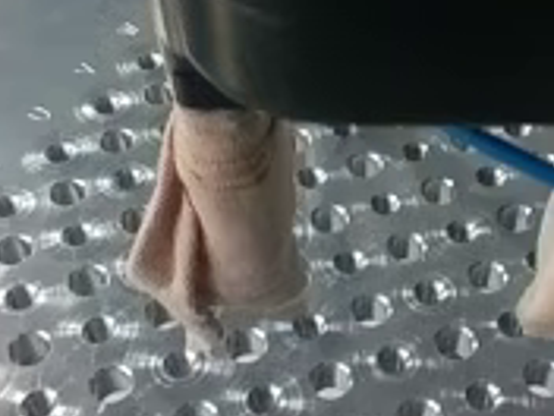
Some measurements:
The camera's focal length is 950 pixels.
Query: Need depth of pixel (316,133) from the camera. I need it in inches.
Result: 9.7 inches.
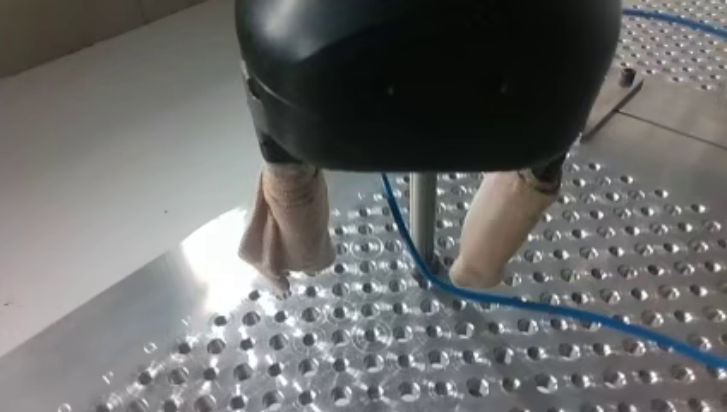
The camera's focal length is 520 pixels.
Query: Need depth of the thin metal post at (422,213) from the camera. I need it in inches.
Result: 9.5 inches.
